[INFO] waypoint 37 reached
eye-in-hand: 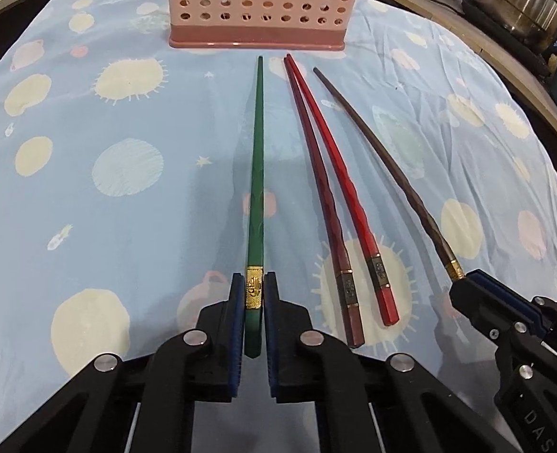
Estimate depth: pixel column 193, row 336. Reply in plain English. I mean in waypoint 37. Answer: 0.079 m from the camera.
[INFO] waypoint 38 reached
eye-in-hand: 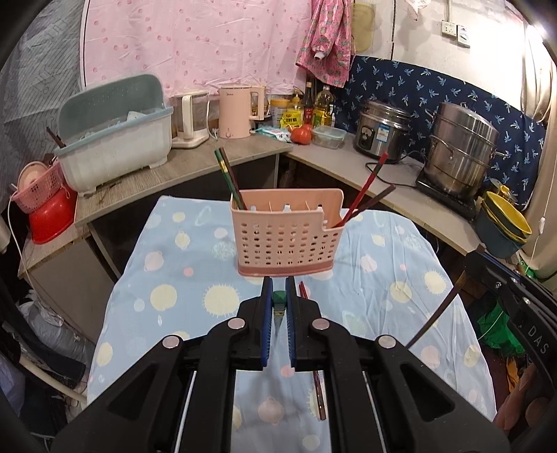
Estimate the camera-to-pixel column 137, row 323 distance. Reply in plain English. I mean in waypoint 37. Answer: Looks like 0.121 m.
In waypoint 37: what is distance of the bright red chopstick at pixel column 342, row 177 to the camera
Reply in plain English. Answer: 0.180 m from the camera.
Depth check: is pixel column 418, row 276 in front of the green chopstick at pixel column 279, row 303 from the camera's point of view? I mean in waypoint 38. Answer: No
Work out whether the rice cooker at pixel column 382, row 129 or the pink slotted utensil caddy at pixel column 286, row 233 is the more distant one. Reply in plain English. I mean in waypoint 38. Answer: The rice cooker is farther.
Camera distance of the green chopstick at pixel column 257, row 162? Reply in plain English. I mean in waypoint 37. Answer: I'd estimate 0.164 m.
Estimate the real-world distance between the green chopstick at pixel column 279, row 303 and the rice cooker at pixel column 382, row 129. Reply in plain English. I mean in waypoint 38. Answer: Approximately 0.907 m.
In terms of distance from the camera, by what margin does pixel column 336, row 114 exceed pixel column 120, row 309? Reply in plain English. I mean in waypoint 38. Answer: Pixel column 336, row 114 is 0.954 m farther back.
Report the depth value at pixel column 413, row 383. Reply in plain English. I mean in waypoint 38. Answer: Approximately 0.044 m.
